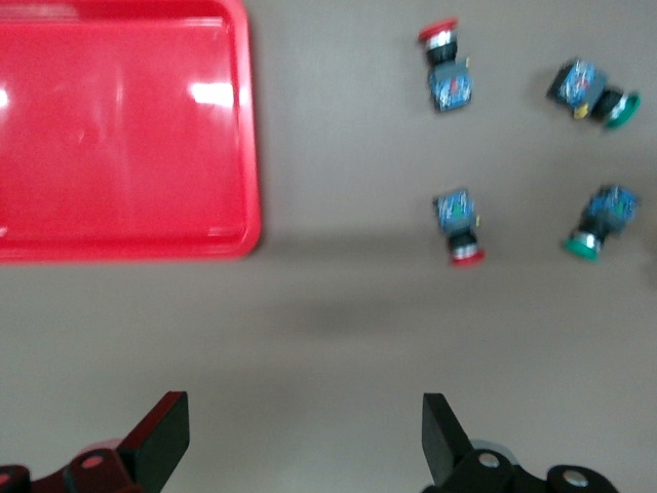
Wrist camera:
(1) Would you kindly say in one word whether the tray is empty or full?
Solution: Empty
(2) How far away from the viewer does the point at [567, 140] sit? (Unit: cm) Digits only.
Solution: 42.2
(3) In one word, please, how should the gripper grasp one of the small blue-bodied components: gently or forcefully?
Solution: Gently
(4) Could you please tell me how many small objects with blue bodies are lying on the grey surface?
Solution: Four objects
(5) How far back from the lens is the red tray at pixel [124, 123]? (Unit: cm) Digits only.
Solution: 41.3
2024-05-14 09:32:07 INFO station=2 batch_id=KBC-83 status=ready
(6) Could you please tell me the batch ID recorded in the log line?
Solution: KBC-83
